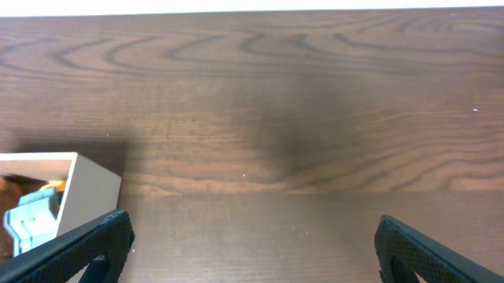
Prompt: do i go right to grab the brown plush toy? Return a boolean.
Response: false

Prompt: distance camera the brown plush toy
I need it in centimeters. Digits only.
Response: 31.0

